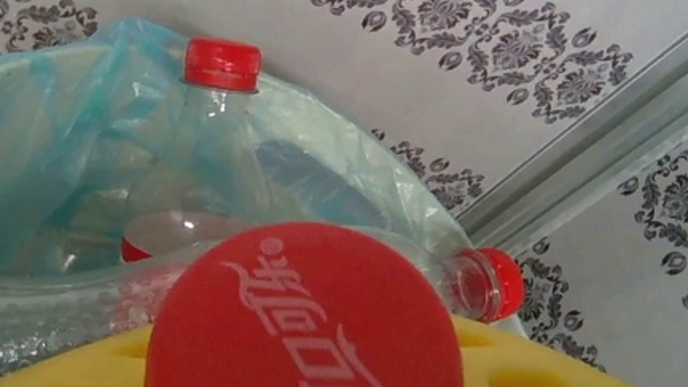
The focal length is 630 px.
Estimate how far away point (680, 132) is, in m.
0.391
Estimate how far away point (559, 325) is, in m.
0.426
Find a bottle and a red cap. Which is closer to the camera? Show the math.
Bottle: pixel (204, 191), depth ≈ 28.9 cm
Red cap: pixel (303, 359), depth ≈ 6.0 cm
Compare the depths: 6.0 < 28.9
Closer to the camera: red cap
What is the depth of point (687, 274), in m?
0.364
